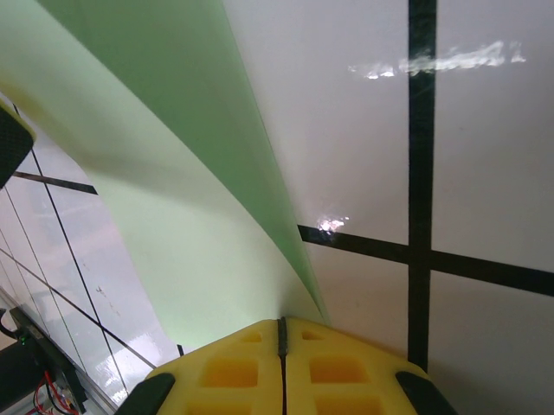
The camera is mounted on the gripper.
Tell me how far into the scene the surface at (x=15, y=139) sits, measured from the camera. I need it in inches. Number only.
3.6

What's the z-distance of the surface at (x=446, y=309) from the camera (inches)? Number only.
2.4

Measure the straight-line distance from the surface at (x=446, y=309) to the surface at (x=292, y=276). I need it in inches. Number only.
1.4

The surface at (x=188, y=382) is how far from the camera (inches)? Number only.
2.4

What's the depth of the surface at (x=273, y=351) in this frame (inches)? Number only.
2.8

What's the depth to the surface at (x=335, y=265) (inches)? Number only.
2.9

